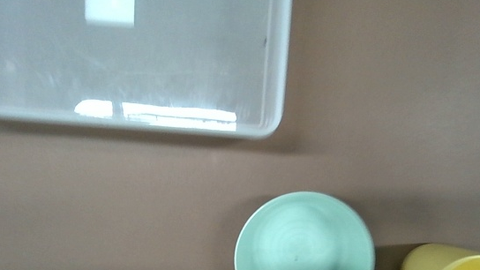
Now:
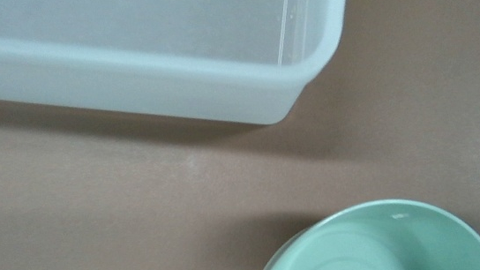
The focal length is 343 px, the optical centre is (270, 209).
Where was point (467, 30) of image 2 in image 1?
[370, 77]
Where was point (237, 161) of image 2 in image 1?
[241, 157]
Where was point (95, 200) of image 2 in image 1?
[160, 182]
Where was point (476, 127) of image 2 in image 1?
[377, 133]
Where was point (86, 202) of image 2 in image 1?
[155, 184]
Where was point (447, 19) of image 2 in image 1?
[359, 71]
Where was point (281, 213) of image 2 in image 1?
[267, 186]
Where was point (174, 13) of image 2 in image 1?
[201, 72]
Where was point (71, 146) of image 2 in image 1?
[145, 152]
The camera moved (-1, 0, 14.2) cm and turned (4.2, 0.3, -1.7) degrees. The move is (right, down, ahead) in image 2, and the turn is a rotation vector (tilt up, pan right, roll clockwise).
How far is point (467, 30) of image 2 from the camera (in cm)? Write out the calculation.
In image 1: (370, 77)
Lens distortion: small
Corrected for the turn = (370, 77) rotated by (-4.2, -0.3, 1.7) degrees = (369, 108)
Parallax in x = 369 - 467 = -98 px
Pixels from centre = 369 - 270 = 99 px
Depth = (focal length * move right - pixels from centre * move ahead) / parallax = (343 * (-1) - 99 * 14.2) / (-98) = (-343 - 1405.8) / (-98) = -1748.8 / (-98) = 17.8 cm
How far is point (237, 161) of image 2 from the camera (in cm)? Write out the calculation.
In image 1: (241, 157)
Lens distortion: small
Corrected for the turn = (241, 157) rotated by (-4.2, -0.3, 1.7) degrees = (241, 182)
Parallax in y = 182 - 161 = 21 px
Pixels from centre = 182 - 209 = -27 px
Depth = (focal length * move down - pixels from centre * move ahead) / parallax = (343 * 0 - (-27) * 14.2) / 21 = (0 - (-383.4)) / 21 = 383.4 / 21 = 18.3 cm
